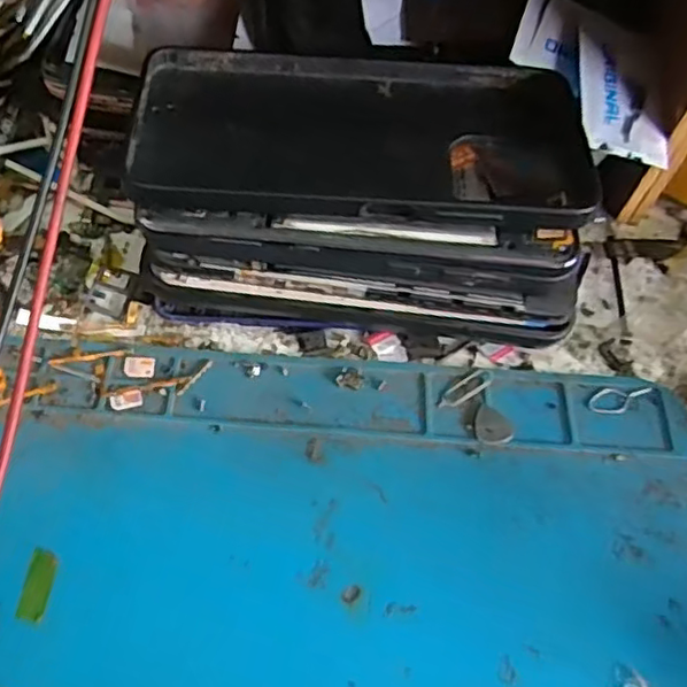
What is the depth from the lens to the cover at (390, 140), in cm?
26.1
